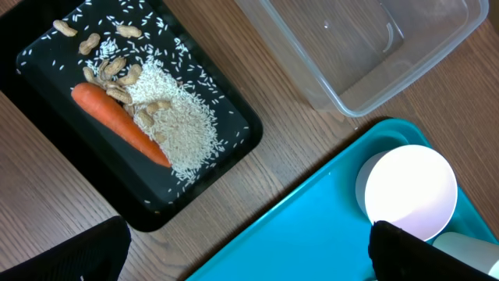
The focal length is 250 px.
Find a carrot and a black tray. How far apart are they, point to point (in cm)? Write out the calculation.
Carrot: at (96, 102), depth ~ 27.9 cm
Black tray: at (125, 176), depth ~ 31.0 cm
Offset across the image ~ 8.8 cm
Depth offset = 31.0 - 27.9 = 3.1 cm
Total distance = sqrt(offset across the image**2 + depth offset**2) = sqrt(8.8**2 + 3.1**2) = 9.3 cm
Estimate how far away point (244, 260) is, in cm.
33.0
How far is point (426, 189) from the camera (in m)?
0.324
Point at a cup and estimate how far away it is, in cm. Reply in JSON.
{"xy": [406, 183], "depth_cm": 33.2}
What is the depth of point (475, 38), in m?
0.352
